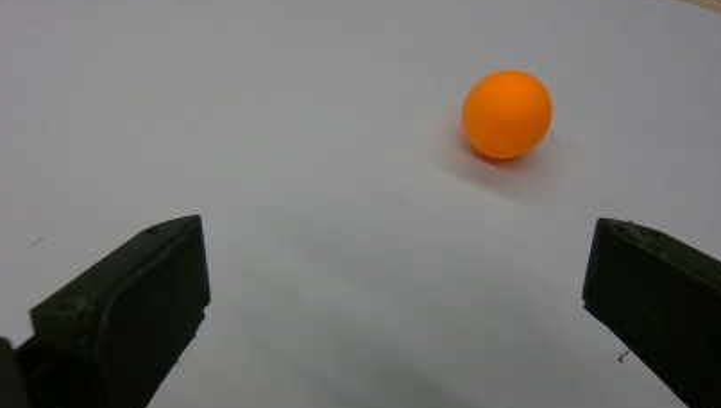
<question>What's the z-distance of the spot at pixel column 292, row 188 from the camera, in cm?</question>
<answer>About 18.2 cm.</answer>
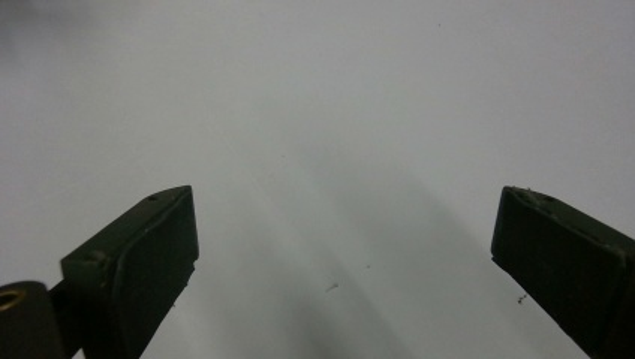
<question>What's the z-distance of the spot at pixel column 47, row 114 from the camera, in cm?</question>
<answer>About 19.1 cm.</answer>
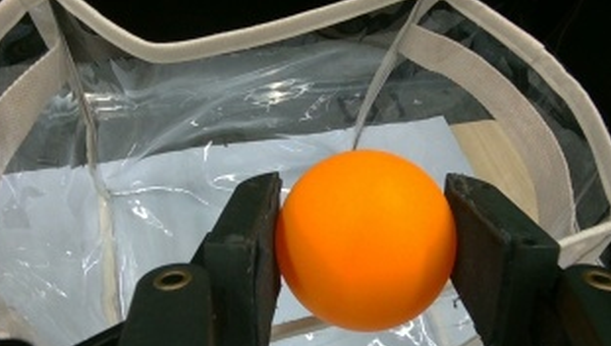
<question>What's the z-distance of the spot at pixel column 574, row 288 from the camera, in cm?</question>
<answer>About 6.4 cm.</answer>
